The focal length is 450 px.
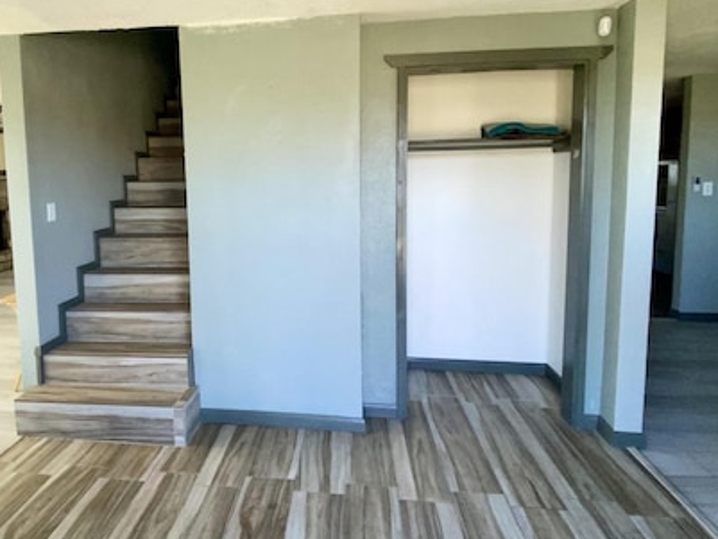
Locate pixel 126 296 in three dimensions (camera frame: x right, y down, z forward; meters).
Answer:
(-1.59, 0.17, 2.89)

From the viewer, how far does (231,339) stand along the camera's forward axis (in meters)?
2.52

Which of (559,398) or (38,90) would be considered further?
(559,398)

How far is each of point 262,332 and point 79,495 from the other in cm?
111

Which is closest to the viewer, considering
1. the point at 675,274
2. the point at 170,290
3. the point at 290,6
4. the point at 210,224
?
the point at 290,6

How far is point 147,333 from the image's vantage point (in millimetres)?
2708

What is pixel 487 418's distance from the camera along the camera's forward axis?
2.85 m

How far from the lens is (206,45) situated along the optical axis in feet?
7.12

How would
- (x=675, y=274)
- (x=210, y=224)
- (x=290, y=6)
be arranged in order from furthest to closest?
(x=675, y=274) → (x=210, y=224) → (x=290, y=6)

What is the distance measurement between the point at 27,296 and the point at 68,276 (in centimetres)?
30

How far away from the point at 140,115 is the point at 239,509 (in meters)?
3.10

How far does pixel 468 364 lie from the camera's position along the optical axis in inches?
136

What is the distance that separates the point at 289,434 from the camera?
2.57 metres

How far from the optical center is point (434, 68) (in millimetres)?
2436

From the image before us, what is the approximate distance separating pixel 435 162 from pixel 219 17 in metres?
1.67

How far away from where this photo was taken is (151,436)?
240 cm

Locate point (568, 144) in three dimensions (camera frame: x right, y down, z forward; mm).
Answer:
(1209, -770, 2812)

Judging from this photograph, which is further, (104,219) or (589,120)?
(104,219)

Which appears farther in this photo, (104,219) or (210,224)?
(104,219)

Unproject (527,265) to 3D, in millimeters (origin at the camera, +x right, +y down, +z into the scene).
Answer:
(1092, -57, 3256)

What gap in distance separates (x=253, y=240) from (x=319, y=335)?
2.07ft

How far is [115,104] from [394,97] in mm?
2186

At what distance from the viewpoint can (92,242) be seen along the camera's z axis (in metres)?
2.96
